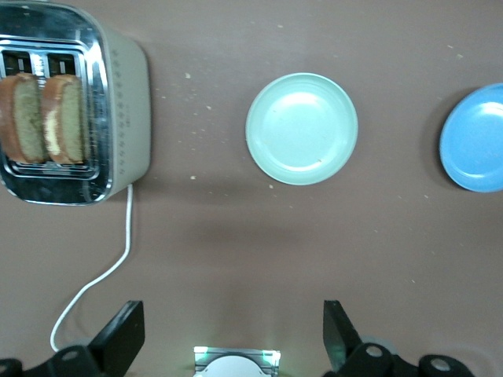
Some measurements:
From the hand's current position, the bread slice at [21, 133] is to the left.
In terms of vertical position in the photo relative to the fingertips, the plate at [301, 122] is further up.
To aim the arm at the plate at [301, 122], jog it 9.7 centimetres right and 15.5 centimetres up.
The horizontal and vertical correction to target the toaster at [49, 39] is 22.9 centimetres left and 22.3 centimetres up.
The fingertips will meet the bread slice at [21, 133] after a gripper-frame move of 25.9 centimetres left, 11.3 centimetres up and 19.5 centimetres forward.
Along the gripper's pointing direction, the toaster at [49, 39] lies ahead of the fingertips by 21.0 centimetres.
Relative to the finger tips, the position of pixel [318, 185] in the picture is higher.
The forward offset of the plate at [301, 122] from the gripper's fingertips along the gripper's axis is 41.0 centimetres.
